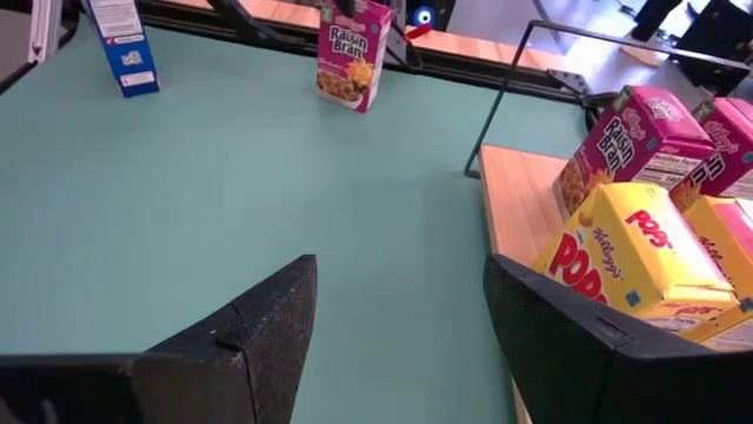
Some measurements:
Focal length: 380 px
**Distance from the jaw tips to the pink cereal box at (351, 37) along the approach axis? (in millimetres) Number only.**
379

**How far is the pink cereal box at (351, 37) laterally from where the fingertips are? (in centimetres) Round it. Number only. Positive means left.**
+4

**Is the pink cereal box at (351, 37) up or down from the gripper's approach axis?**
up

